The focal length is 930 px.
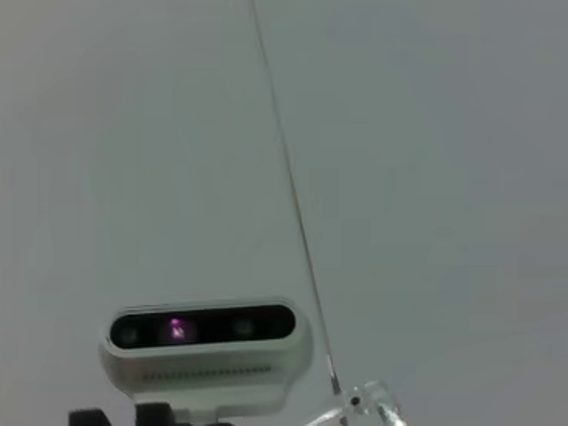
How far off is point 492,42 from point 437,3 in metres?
0.058

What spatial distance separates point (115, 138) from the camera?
0.784 m

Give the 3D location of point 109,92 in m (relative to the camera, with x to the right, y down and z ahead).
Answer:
(-0.145, -0.100, 0.783)

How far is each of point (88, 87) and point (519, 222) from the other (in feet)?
1.258

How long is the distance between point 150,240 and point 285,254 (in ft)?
0.375

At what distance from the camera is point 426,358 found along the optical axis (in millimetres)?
808

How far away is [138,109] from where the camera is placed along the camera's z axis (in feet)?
2.577

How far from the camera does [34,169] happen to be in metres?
0.779

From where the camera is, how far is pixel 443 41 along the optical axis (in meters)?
0.808

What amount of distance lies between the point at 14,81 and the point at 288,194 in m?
0.244

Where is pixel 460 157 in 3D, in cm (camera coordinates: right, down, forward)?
(15.2, -4.8, 80.9)

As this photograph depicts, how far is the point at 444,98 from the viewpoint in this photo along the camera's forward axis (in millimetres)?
808

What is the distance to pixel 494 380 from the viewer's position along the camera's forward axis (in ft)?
2.670

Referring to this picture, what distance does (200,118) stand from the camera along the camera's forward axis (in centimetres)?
79.0

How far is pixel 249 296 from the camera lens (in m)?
0.794

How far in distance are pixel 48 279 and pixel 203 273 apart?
0.421 feet

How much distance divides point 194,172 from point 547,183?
0.999 ft

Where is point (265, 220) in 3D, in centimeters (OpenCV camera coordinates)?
(-1.6, 0.7, 79.5)
